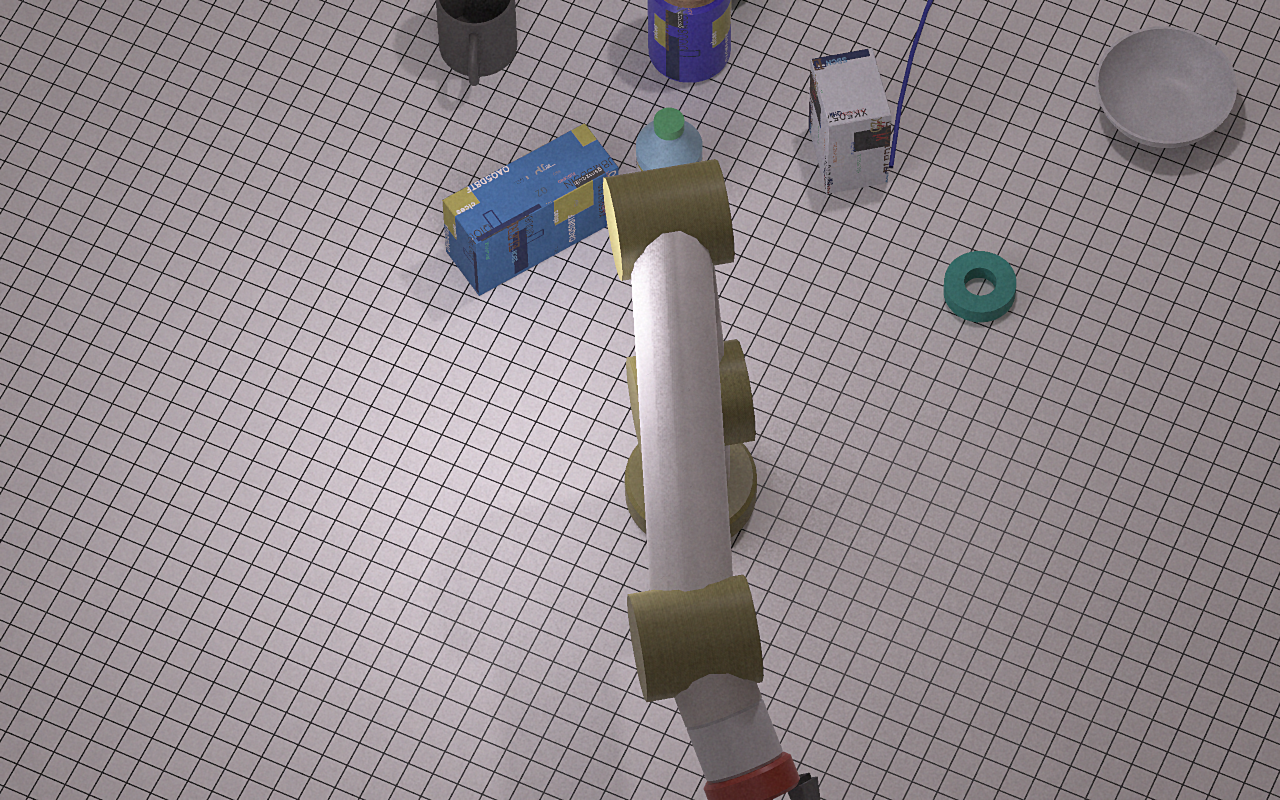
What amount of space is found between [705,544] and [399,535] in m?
0.48

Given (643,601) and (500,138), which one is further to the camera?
(500,138)

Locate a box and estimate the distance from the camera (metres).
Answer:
[849,120], 5.082 metres

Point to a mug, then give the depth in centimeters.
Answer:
(477, 36), 519.3 centimeters

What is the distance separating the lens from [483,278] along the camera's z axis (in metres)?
5.11

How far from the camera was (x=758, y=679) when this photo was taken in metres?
4.60

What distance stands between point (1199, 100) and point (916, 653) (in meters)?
0.69

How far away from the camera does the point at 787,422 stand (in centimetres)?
505.1

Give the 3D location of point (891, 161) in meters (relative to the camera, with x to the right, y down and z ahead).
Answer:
(0.251, -0.238, 5.198)

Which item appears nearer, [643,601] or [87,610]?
[643,601]

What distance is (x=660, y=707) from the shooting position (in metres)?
4.89

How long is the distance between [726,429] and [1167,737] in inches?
19.94

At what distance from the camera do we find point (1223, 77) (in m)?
5.21

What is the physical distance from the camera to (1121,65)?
5.23 m

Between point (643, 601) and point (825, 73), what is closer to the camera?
point (643, 601)

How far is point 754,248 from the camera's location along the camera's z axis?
5153 mm

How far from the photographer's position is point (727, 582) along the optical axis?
15.075ft

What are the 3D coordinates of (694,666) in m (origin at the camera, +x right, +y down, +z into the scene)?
(0.048, 0.234, 4.567)

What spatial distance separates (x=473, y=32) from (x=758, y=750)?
3.108 feet
